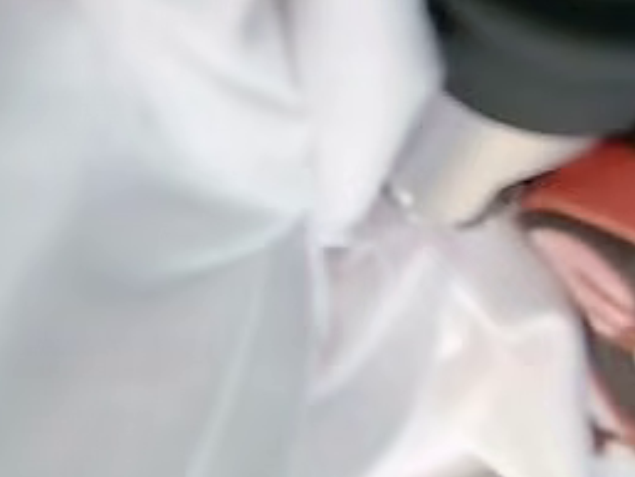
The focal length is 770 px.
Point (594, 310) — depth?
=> Roughly 0.104 metres from the viewpoint.
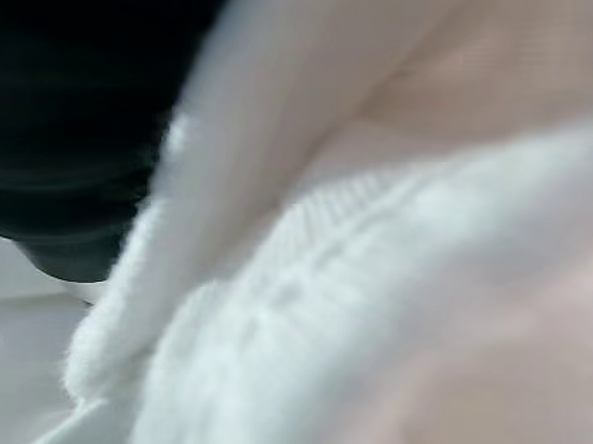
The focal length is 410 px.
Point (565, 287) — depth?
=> Roughly 0.066 metres from the viewpoint.
